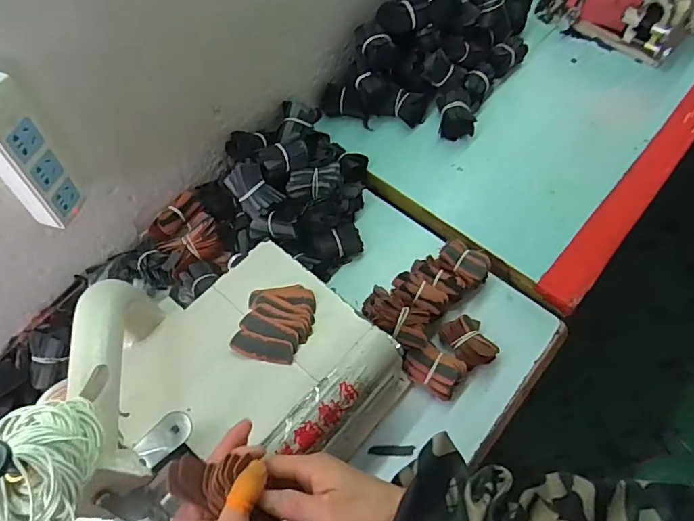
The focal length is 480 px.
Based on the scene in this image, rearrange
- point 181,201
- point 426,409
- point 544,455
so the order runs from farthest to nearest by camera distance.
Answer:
point 544,455, point 181,201, point 426,409

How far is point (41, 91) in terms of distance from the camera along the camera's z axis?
1.605 feet

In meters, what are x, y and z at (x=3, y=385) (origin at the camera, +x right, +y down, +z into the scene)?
(-0.432, 0.157, 0.605)

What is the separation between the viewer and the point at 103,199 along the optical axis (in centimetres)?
61.7

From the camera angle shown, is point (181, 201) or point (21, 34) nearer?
point (21, 34)

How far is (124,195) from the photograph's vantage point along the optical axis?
0.64 metres

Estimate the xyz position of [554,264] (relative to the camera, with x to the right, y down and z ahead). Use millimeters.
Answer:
(317, 6, 733)

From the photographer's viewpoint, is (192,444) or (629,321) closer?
(192,444)

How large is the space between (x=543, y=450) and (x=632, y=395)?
313mm

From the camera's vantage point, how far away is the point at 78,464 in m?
0.31

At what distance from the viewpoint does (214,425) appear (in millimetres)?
489

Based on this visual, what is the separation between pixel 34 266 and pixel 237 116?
1.093 feet

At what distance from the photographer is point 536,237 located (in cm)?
76.3

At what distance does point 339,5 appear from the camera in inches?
29.36

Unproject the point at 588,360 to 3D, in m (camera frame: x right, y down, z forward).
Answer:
(0.735, 0.304, 1.466)

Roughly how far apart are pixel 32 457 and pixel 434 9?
79.2 cm

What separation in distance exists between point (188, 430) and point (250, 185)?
339mm

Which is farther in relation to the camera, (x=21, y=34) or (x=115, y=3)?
(x=115, y=3)

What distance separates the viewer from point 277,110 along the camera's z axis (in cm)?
76.6

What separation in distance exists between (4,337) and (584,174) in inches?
34.28

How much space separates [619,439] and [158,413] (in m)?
1.34

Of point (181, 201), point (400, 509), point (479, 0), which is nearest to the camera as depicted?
point (400, 509)

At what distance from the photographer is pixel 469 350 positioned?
62.8 centimetres
